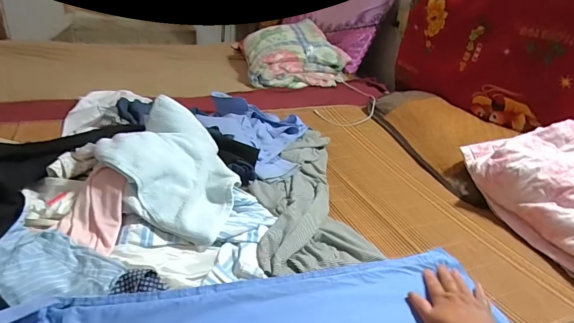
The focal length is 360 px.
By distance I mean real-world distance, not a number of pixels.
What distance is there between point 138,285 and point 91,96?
2.687ft

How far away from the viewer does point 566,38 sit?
0.96 m

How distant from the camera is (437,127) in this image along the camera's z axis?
3.657 feet

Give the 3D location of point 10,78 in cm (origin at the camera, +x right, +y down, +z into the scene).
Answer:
(-102.8, -30.8, 134.2)

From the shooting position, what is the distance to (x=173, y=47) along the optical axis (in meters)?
1.95

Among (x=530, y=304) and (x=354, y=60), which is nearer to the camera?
(x=530, y=304)

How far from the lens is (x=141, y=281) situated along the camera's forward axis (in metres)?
0.51

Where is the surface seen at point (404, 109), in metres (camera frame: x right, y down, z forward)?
(0.410, -0.180, 1.254)

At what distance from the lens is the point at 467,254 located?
0.70 m

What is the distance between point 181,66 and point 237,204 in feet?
3.88

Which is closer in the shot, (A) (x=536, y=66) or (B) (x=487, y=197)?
(B) (x=487, y=197)

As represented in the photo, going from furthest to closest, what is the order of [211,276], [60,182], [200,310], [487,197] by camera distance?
[487,197], [60,182], [211,276], [200,310]

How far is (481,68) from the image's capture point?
119.3 centimetres

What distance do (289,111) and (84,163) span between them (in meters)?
0.73

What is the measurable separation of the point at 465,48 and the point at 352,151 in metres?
0.57

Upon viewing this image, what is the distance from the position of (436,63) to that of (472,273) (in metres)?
0.92

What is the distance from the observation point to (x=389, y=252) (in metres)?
0.69

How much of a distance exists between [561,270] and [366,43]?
1.30 metres

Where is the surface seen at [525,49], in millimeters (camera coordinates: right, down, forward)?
(703, -328, 1063)

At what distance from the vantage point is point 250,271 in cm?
58.4

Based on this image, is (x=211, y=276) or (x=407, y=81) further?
(x=407, y=81)

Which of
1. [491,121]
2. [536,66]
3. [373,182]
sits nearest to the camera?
[373,182]

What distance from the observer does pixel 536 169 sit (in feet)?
2.50
